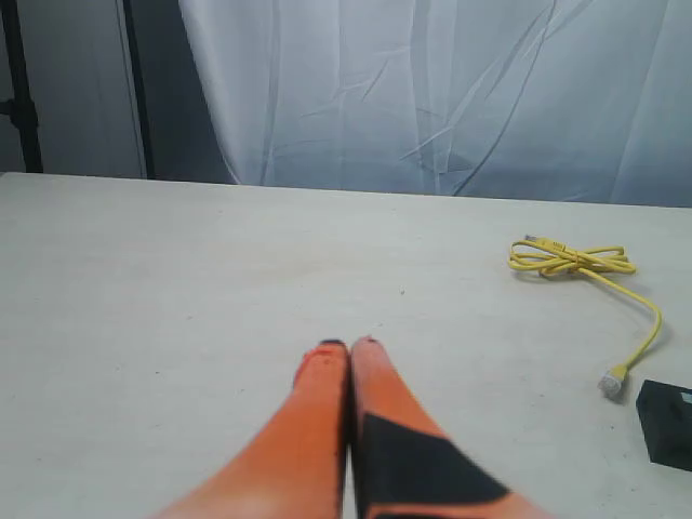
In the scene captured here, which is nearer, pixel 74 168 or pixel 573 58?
pixel 573 58

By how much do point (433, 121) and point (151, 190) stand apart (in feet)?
1.258

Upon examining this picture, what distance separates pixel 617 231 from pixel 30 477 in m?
0.616

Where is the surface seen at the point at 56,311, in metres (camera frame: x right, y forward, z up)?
(-0.235, 0.438, -0.062)

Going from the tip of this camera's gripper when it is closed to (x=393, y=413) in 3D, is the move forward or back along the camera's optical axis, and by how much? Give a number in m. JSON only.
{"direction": "back", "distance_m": 0.035}

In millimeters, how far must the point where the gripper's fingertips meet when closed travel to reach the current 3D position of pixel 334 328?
322

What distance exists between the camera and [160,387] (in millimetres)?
370

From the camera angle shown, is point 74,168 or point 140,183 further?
point 74,168

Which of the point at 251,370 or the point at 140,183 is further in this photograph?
the point at 140,183

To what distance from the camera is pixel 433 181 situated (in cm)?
78.3

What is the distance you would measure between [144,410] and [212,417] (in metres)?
0.045

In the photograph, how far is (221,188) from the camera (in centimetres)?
67.8

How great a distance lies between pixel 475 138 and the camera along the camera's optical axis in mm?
750

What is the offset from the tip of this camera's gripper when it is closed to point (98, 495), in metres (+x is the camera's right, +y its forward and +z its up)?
(-0.137, 0.177, -0.112)

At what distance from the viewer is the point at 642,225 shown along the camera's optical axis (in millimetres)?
653

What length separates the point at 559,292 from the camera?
1.660ft

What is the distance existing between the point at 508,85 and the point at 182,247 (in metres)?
0.469

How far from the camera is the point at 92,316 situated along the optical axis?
434mm

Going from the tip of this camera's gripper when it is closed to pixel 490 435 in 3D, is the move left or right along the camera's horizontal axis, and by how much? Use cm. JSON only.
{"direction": "right", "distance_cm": 9.3}

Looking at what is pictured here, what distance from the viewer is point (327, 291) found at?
0.485 m

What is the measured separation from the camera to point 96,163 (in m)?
1.107

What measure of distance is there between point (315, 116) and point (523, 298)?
0.388 meters

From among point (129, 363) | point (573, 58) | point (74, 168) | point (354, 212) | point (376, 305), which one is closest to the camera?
point (129, 363)

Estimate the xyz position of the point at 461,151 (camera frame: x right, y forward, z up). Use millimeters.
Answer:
(166, 760, 120)

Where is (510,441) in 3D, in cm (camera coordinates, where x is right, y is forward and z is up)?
(10.7, 34.6, -13.3)

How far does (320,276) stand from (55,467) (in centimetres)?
26.1

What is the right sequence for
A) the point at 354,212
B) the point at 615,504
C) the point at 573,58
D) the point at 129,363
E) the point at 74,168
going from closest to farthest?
the point at 615,504 < the point at 129,363 < the point at 354,212 < the point at 573,58 < the point at 74,168
